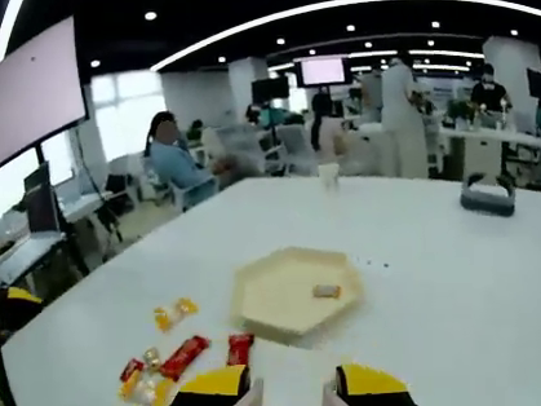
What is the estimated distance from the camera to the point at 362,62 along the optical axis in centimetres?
576.7

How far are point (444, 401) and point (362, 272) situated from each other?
0.278 meters

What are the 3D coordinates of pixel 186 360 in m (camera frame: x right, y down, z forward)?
(-0.119, 0.207, 0.314)

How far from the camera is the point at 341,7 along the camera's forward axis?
3.806 metres

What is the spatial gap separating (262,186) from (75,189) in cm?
440.4

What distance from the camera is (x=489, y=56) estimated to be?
11.763 feet

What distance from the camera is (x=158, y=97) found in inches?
207.46

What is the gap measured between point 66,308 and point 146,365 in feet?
1.202

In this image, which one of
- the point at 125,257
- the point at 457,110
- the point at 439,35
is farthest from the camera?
the point at 439,35

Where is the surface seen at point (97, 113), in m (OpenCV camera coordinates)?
(-3.221, -1.770, 4.173)

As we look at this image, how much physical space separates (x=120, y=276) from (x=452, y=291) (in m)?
0.719

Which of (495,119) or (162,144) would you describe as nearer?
(162,144)

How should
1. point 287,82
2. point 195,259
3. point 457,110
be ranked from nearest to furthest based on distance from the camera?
1. point 195,259
2. point 457,110
3. point 287,82

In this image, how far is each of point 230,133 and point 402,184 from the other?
2.116 metres

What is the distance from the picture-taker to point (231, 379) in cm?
8.0

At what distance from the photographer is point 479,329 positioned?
0.262m

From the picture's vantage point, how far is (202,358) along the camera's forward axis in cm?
32.7

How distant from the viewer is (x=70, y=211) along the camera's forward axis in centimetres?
177.8

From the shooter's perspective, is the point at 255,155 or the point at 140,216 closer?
the point at 255,155

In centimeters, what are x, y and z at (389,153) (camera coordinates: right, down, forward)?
(103.7, -46.6, 224.1)

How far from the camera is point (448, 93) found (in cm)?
500.8

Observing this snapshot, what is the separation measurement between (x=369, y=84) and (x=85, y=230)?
4783mm

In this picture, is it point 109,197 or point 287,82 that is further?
point 287,82
